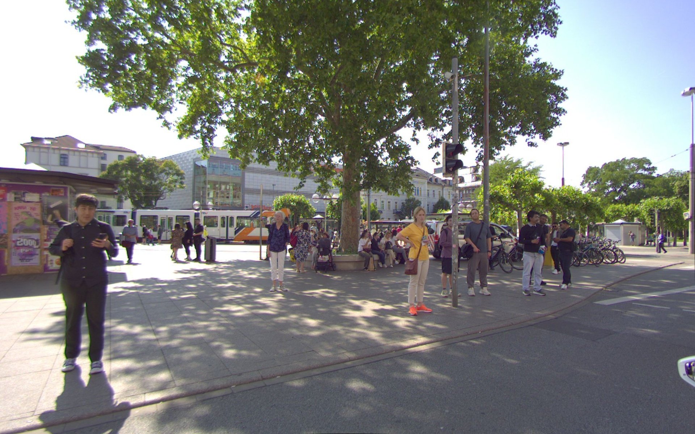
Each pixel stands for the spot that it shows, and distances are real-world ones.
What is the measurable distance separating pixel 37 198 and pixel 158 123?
5.23m

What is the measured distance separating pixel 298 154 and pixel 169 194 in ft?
208

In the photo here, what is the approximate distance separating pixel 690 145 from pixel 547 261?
24017 mm

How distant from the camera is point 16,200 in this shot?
10058 mm

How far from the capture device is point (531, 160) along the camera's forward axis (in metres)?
64.3

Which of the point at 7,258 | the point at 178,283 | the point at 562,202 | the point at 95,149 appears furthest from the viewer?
the point at 95,149

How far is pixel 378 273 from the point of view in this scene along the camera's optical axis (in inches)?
429

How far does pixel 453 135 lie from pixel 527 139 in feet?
45.1

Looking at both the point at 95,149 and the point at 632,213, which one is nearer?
the point at 632,213

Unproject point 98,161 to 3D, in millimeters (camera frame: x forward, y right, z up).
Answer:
(73269, -51773, 11556)

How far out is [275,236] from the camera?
26.6ft

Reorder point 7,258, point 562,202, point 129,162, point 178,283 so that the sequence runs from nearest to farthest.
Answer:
point 178,283 → point 7,258 → point 562,202 → point 129,162

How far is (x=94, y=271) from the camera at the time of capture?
12.2 ft

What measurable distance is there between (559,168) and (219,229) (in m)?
40.4

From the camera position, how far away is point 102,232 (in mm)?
3717

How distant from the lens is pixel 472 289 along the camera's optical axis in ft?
26.5

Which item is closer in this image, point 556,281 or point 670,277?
point 556,281

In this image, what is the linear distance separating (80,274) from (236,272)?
715cm

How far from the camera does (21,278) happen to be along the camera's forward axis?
30.0 ft

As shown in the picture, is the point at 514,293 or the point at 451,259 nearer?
the point at 451,259

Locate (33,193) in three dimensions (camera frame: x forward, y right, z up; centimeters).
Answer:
(1025, -912, 72)

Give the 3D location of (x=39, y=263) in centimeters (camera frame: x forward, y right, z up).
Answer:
(1033, -900, -122)

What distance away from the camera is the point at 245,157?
20.6m
